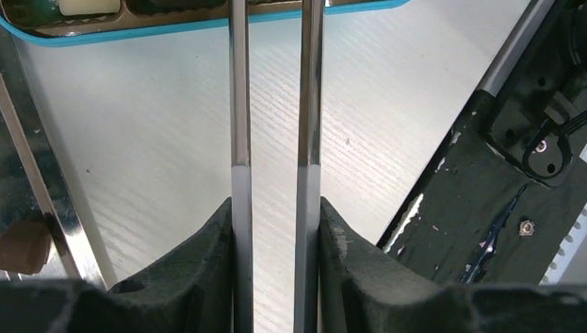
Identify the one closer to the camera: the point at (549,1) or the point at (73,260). The point at (73,260).
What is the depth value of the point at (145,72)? Approx. 20.8 cm.
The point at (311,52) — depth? Approx. 11.2 cm.
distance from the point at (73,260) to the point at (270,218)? Approx. 10.5 cm.
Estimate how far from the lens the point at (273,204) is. Approx. 23.3 cm.
